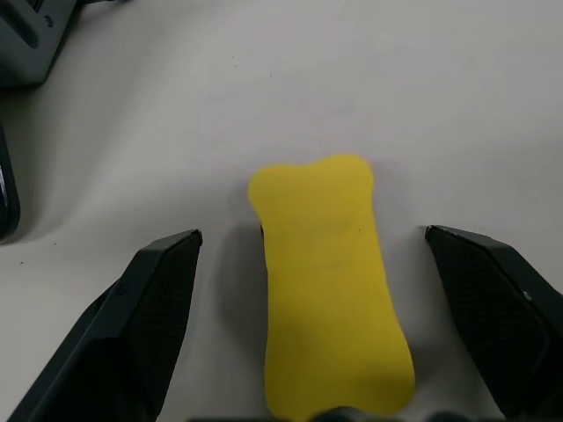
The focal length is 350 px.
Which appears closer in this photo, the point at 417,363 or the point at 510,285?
the point at 510,285

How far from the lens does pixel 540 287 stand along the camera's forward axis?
2.52 inches

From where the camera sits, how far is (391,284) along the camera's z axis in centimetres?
9.8

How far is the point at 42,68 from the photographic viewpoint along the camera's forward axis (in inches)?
6.05

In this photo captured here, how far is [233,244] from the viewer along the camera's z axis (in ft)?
0.353

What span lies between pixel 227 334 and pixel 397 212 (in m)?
0.062

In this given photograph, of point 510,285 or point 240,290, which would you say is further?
point 240,290

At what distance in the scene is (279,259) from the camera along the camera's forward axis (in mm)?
92

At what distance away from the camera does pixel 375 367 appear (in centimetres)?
7.9

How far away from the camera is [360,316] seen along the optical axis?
3.28 inches

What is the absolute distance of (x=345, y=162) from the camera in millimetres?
107

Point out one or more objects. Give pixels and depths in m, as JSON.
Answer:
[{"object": "yellow eraser", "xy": [327, 281], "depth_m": 0.086}]

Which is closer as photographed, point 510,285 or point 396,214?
point 510,285

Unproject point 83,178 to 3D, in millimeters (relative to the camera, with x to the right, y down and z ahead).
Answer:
(-74, -12, 131)

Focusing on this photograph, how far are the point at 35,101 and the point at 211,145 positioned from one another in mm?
93

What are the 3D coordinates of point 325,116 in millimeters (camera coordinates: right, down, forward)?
(18, -34, 126)

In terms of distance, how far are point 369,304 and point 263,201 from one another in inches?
1.62
